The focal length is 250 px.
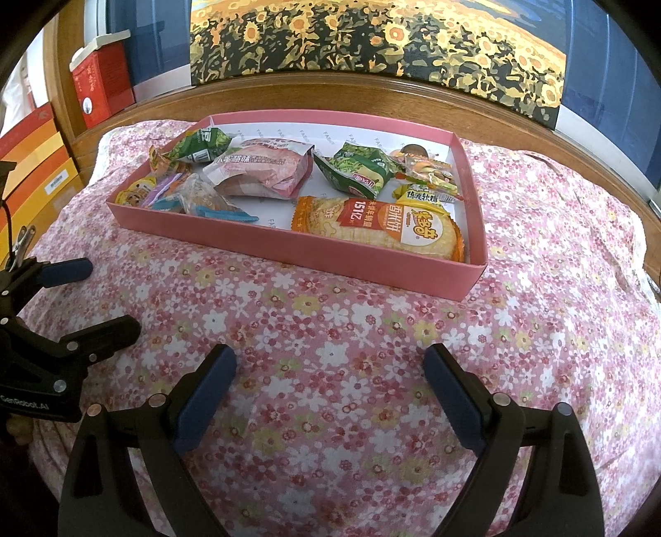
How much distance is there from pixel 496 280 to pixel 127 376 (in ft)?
0.722

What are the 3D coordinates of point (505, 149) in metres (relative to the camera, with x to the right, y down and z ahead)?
(0.181, -0.133, 0.195)

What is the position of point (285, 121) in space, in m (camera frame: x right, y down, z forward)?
(-0.049, -0.168, 0.235)

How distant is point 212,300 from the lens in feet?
0.410

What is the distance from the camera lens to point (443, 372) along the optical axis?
8.4 cm

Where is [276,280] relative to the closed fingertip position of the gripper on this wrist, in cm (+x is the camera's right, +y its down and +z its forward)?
(-3.0, -3.4, 0.3)

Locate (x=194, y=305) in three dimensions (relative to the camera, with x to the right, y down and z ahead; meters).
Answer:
(-0.074, 0.016, 0.123)

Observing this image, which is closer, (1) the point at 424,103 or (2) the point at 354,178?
(2) the point at 354,178

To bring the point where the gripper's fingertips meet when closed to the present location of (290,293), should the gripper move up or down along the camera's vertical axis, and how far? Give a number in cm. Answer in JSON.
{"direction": "up", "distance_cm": 2.8}

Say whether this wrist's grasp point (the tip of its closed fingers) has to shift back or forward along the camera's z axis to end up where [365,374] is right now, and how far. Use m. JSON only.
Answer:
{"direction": "back", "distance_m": 0.026}

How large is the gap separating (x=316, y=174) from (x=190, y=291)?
13.0 centimetres

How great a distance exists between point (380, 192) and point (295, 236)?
2.79 inches

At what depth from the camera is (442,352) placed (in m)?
0.092

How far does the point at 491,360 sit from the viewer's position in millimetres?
103

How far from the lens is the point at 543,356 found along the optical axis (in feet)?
0.329

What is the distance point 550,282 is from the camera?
13.2cm

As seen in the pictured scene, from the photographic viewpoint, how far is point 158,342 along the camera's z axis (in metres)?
0.110

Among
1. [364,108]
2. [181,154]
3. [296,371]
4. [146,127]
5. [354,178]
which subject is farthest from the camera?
[146,127]

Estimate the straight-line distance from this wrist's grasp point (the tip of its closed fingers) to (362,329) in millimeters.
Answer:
22

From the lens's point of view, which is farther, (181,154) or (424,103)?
(424,103)

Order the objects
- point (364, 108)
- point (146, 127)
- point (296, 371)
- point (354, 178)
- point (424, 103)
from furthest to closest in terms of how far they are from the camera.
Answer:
point (146, 127)
point (364, 108)
point (424, 103)
point (354, 178)
point (296, 371)

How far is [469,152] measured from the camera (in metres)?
0.206

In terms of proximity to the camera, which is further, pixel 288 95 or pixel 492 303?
pixel 288 95

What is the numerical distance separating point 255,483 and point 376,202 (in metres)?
0.154

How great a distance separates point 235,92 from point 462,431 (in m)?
0.357

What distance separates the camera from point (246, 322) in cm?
11.8

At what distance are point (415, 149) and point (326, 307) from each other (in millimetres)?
170
